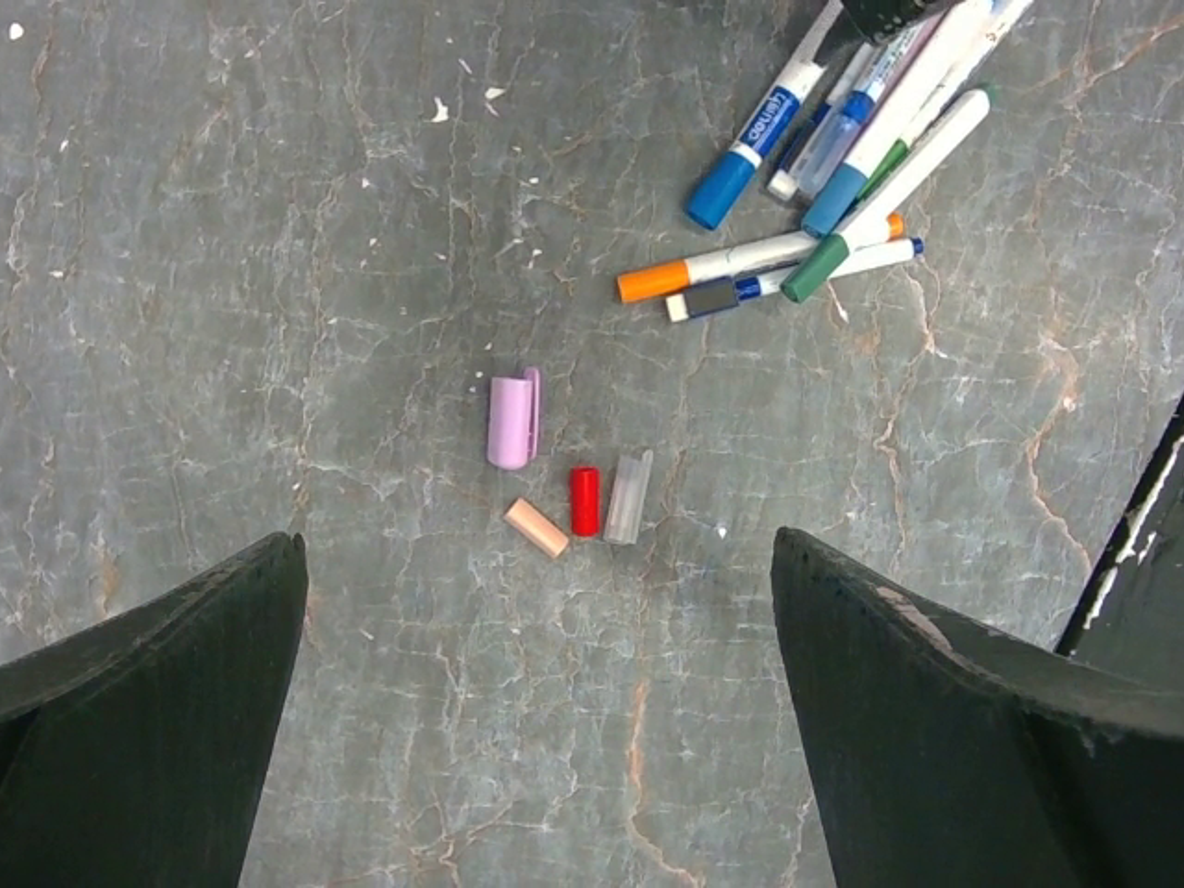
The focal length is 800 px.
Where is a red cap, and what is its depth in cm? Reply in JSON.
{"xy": [583, 476], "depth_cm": 36.0}
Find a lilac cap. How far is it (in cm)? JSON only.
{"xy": [513, 393], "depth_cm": 34.7}
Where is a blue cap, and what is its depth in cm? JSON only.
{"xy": [715, 195], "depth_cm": 33.7}
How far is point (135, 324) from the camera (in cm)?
37.7
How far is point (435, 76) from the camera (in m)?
0.355
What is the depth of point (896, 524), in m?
0.361
